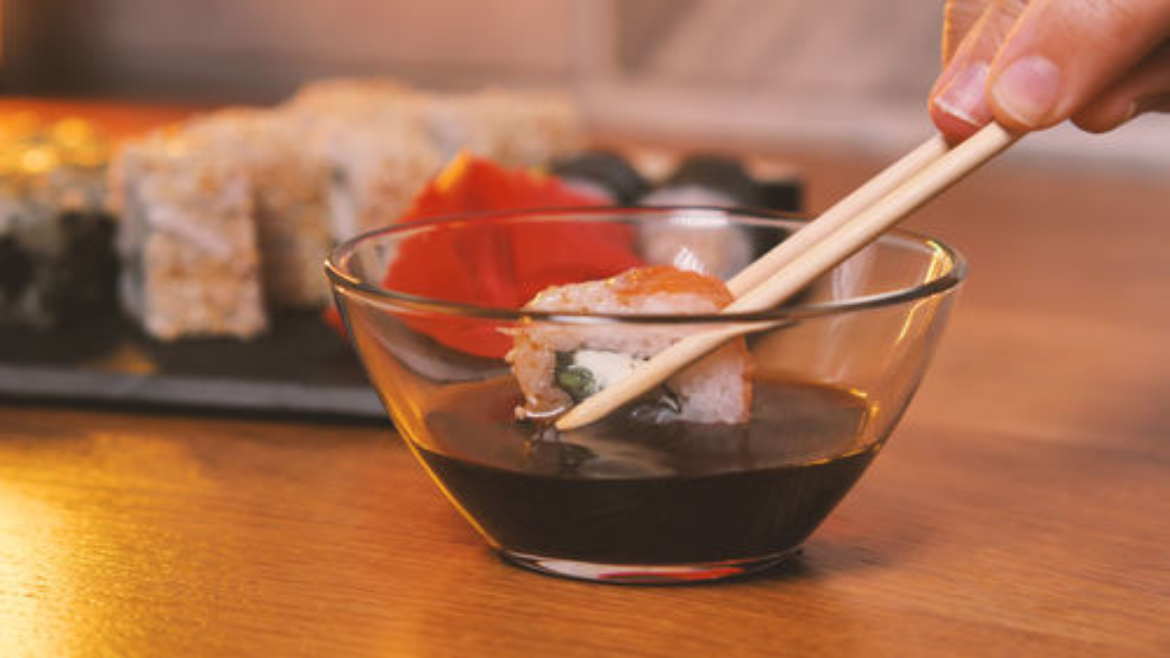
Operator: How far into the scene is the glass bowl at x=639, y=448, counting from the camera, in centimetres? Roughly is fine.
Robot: 32 centimetres
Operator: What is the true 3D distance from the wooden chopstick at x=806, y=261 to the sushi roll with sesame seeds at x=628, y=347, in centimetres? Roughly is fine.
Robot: 4 centimetres
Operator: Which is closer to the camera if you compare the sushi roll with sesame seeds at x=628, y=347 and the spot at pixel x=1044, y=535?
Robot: the sushi roll with sesame seeds at x=628, y=347
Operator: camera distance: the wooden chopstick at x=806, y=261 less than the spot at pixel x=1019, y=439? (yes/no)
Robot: yes
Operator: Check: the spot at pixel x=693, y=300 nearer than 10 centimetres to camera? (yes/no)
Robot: no
